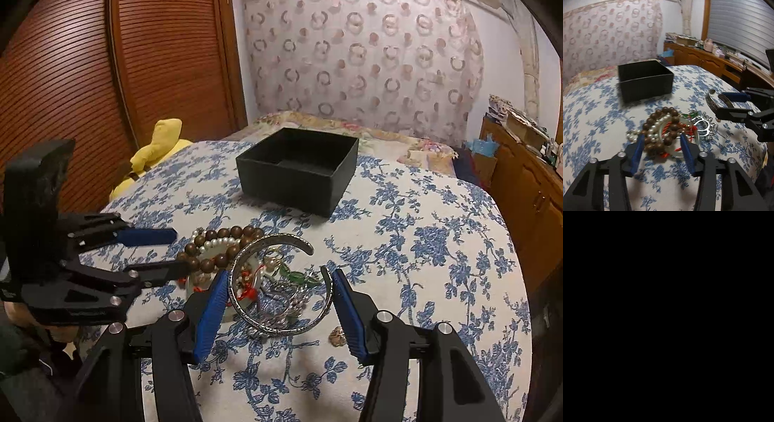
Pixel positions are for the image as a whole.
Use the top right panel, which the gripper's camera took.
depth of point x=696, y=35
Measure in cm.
approximately 166.0cm
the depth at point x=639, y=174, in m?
approximately 0.113m
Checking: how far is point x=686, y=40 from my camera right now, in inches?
approximately 58.4in
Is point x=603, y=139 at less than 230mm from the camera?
yes
